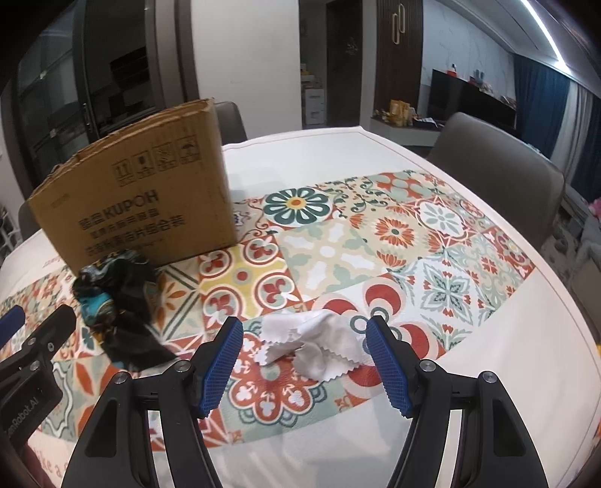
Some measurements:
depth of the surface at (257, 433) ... 12.5 centimetres
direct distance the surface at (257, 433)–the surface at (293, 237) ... 20.0 centimetres
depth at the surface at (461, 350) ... 15.7 centimetres
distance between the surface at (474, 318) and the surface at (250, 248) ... 24.7 centimetres
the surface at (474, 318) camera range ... 17.7 centimetres
